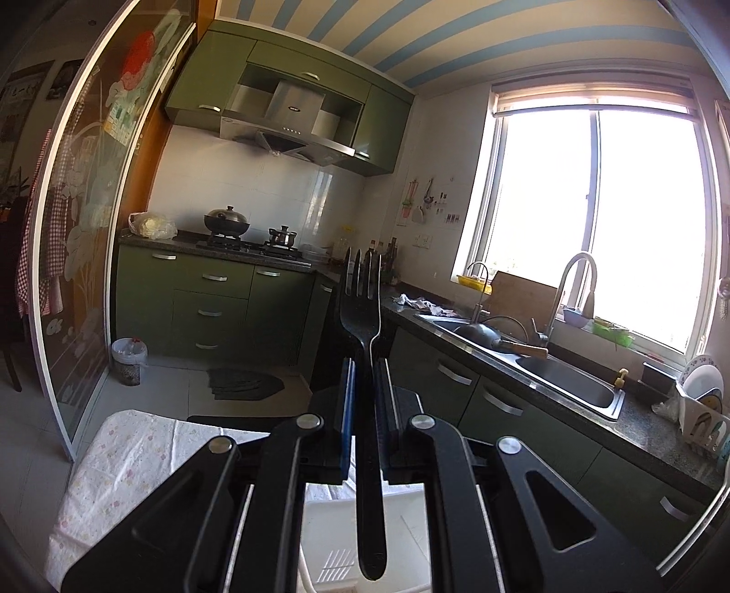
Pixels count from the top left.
How far off is the spot at <576, 407> from whoever took this picture, in cm? No need to be exact.
48

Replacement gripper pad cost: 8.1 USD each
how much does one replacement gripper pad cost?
8.1 USD

depth from camera for the white utensil holder near <401, 524>
[cm] No need to be exact.
13

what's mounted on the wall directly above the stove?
A range hood

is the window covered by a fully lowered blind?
No, it's uncovered

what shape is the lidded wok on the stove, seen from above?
Round

Check which of the spot at <443, 159> and the black fork near <362, 328> is farther from the camera.
spot at <443, 159>

